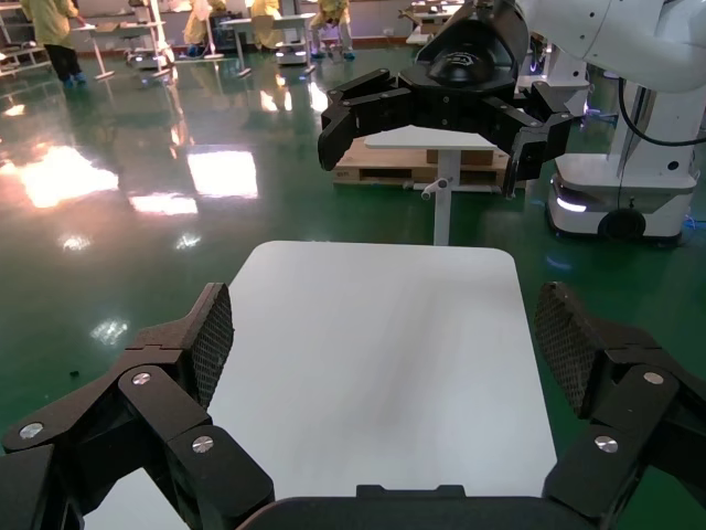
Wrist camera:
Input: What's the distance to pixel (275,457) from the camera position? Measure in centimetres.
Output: approx. 58.0 centimetres
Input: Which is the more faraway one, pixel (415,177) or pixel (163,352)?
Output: pixel (415,177)
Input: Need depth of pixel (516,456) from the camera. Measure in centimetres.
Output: approx. 59.0 centimetres
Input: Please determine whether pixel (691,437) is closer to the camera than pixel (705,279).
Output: yes
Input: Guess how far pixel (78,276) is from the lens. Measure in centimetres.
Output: approx. 213.0 centimetres
